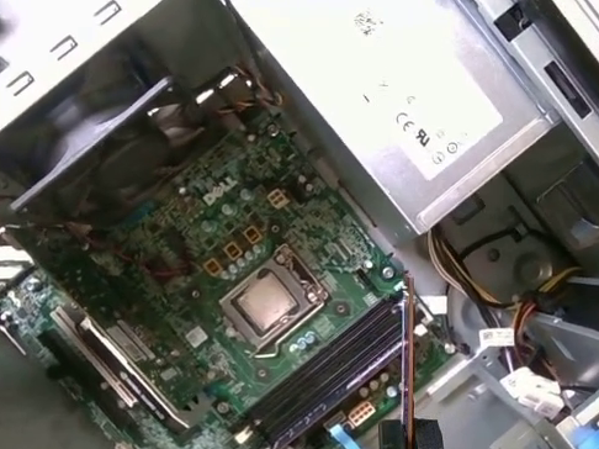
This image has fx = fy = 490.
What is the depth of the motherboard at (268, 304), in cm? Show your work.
Real size: about 25.1 cm
Edges: (74, 397), (383, 251)
Size in pixels = sqrt((383 - 74)^2 + (397 - 251)^2) = 342 px
Depth = focal length * real size / size in pixels = 490 * 25.1 / 342 = 36.0 cm
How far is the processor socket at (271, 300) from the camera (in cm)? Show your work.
Real size: about 6.7 cm
Edges: (237, 329), (309, 270)
Size in pixels = sqrt((309 - 237)^2 + (329 - 270)^2) = 93 px
Depth = focal length * real size / size in pixels = 490 * 6.7 / 93 = 35.3 cm
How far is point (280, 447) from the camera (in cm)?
33.8
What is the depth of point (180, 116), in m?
0.245
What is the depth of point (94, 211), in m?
0.269
